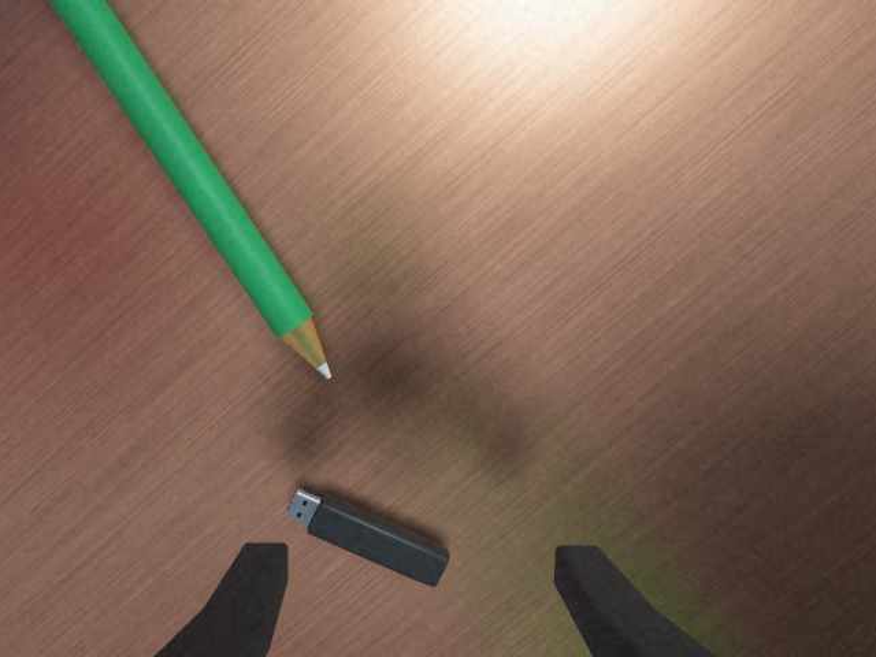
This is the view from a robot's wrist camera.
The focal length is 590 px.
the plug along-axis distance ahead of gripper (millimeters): 26
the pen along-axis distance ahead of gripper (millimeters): 21
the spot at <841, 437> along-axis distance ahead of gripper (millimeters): 35
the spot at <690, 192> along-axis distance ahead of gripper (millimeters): 33
